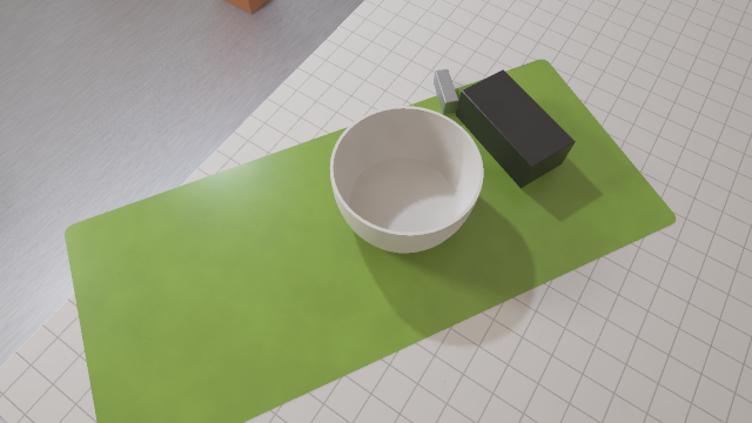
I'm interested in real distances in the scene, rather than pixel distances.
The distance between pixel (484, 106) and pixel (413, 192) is 0.13 m.
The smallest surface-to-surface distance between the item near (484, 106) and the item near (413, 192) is 0.05 m.
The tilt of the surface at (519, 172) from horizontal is 90 degrees.
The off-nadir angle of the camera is 28 degrees.
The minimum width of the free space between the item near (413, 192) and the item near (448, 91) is 0.07 m.
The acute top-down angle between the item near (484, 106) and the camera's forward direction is 33 degrees.
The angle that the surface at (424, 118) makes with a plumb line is 2 degrees.
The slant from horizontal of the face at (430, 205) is 0 degrees.
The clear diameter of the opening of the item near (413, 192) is 0.15 m.
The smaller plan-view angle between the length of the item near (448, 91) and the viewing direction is 11 degrees.
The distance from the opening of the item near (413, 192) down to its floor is 0.07 m.
